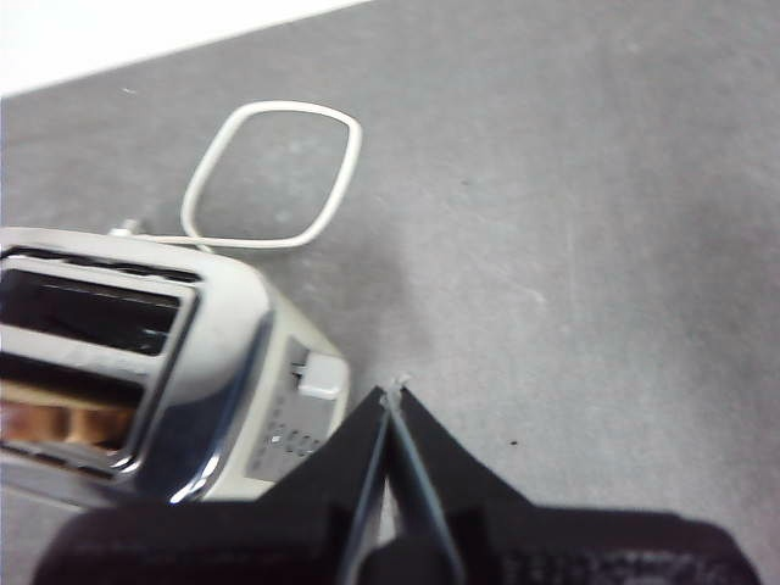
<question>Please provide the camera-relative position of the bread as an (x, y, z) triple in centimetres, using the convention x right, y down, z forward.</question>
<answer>[-17.0, 6.8, 27.8]</answer>
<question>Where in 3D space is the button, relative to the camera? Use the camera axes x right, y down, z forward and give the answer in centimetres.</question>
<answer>[-4.9, 5.2, 33.6]</answer>
